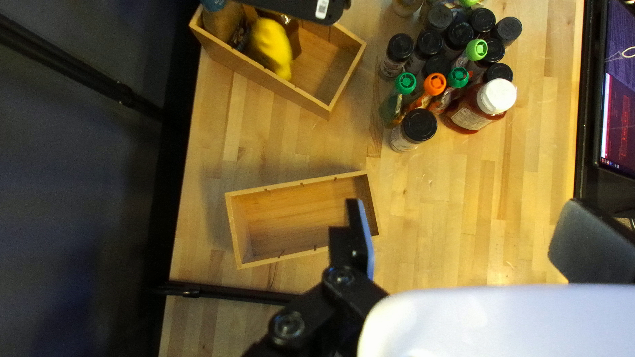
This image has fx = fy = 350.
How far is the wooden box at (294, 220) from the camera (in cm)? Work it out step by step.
True size: about 26.4 cm
Endpoints: (230, 231), (374, 207)
Apparent size = sqrt((374 - 230)^2 + (231 - 207)^2) = 146 px
Depth = focal length * true size / apparent size = 350 * 26.4 / 146 = 63.3 cm
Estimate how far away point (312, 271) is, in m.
0.67
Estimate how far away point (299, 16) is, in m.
0.33
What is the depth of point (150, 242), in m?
0.86
